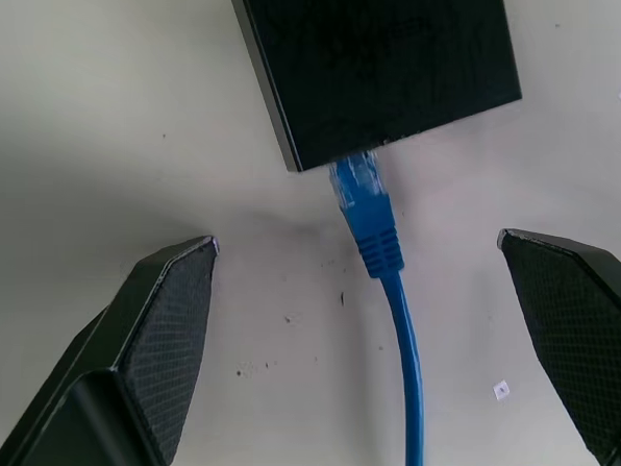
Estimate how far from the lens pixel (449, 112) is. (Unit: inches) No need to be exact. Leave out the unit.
3
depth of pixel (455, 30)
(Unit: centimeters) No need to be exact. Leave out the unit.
8
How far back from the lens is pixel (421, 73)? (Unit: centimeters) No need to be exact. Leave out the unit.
8
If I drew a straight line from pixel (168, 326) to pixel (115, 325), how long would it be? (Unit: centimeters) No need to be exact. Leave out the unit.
1
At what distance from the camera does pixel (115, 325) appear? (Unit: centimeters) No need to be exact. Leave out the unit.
6
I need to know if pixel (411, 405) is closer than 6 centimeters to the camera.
no
